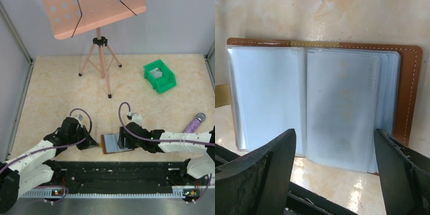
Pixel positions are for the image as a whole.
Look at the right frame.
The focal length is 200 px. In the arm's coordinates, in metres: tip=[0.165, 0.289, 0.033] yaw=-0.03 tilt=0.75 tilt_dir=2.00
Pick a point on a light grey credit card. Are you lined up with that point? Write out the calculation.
Light grey credit card: pixel (343, 99)
Where the gripper would land if lowered straight down: (339, 129)
Gap right in the image ≈ 0.002 m
Gap up in the image ≈ 0.024 m
Image right, in the arm's axes = (cos(yaw), sin(yaw)) = (cos(-0.03), sin(-0.03)) = (1.000, -0.030)
Image up, in the arm's axes = (-sin(yaw), cos(yaw)) = (0.030, 1.000)
Move = gap right × image right + gap up × image up = 0.002 × (1.000, -0.030) + 0.024 × (0.030, 1.000) = (0.003, 0.024) m
New position = tip + move = (0.165, 0.289) + (0.003, 0.024) = (0.168, 0.313) m
Length of the move = √(0.003² + 0.024²) = 0.024 m
Lined up (within 0.02 m)? 0.024 ≥ 0.02, so no
